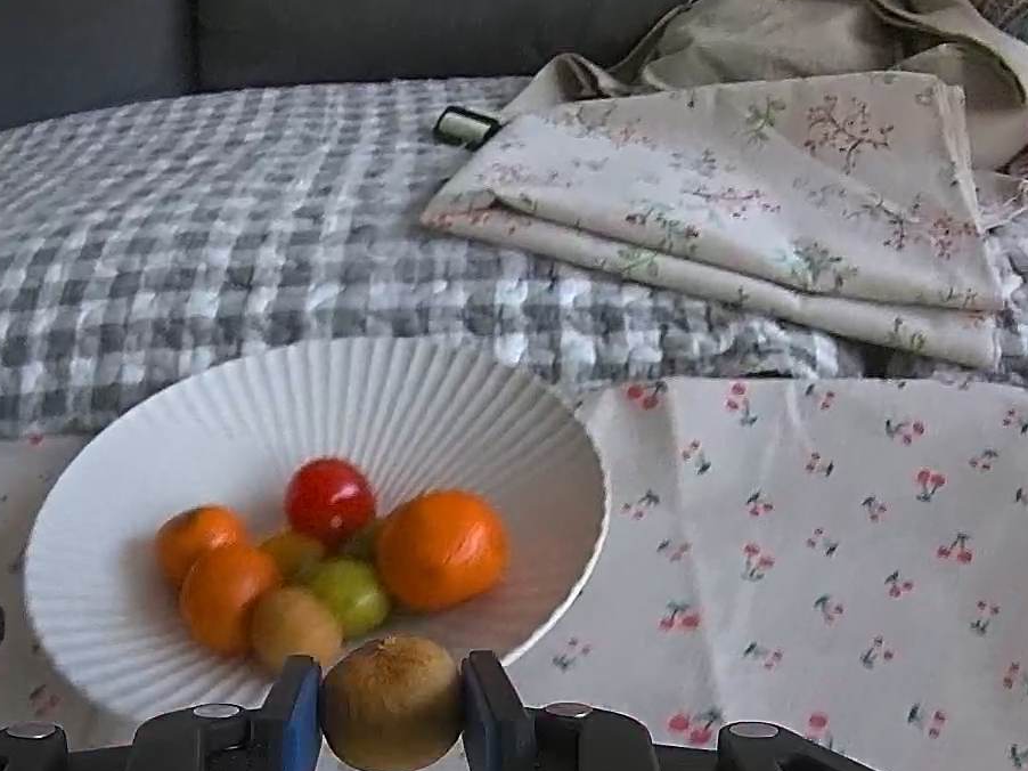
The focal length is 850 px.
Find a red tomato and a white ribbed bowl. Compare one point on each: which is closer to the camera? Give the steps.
Red tomato: pixel (325, 501), depth: about 31.1 cm
White ribbed bowl: pixel (426, 414), depth: about 35.9 cm
Depths: 31.1 < 35.9
Closer to the camera: red tomato
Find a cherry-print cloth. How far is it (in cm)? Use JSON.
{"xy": [933, 578], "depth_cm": 26.7}
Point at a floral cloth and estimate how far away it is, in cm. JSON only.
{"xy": [820, 203], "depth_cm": 42.4}
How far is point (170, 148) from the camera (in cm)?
65.9
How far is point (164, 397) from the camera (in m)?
0.37
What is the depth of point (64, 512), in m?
0.32
